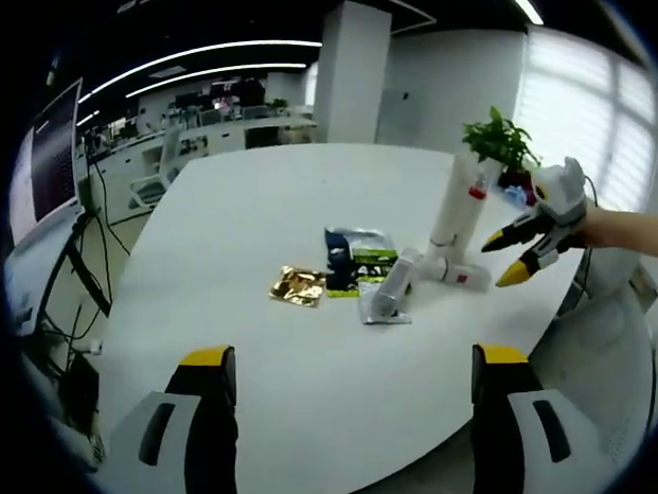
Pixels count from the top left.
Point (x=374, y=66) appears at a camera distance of 2.11 meters.
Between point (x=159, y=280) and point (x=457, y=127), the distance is 2.95 meters.
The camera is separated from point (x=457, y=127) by 2.10 meters.
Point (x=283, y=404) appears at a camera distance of 0.17 meters.
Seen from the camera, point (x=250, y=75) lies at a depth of 4.13 meters.
